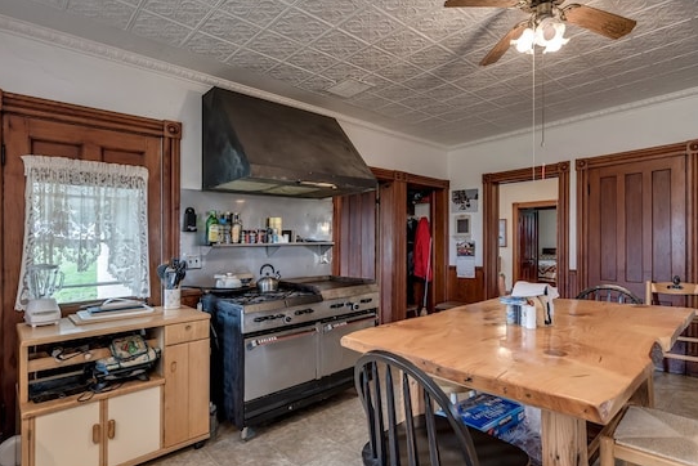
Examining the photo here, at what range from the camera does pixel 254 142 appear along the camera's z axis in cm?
297

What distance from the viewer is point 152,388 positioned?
2364 millimetres

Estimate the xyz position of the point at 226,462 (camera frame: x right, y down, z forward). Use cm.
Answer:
(-74, 140, 236)

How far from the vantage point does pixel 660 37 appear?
2618 millimetres

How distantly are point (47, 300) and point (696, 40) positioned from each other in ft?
14.9

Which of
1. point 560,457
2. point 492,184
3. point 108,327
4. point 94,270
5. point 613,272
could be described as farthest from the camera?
point 492,184

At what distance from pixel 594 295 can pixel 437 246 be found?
2099 millimetres

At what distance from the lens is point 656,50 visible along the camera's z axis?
9.18ft

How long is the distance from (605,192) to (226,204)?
390cm

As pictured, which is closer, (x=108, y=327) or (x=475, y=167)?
(x=108, y=327)

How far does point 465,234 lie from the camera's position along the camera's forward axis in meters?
5.40

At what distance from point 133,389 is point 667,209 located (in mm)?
4751

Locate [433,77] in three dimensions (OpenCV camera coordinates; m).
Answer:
(0.71, -1.30, 3.28)

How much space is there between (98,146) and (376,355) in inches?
103

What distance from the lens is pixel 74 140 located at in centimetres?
269

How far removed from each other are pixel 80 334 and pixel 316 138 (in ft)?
7.40

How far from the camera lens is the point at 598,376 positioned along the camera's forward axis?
1147 millimetres

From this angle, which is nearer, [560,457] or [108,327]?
[560,457]

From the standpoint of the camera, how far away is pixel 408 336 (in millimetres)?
1646

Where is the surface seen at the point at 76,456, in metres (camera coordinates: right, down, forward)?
(-1.44, 1.18, 2.09)

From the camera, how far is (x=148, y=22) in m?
2.47

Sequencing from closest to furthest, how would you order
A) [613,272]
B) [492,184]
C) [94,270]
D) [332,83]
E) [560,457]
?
[560,457] → [94,270] → [332,83] → [613,272] → [492,184]

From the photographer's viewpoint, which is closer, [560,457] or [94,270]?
[560,457]
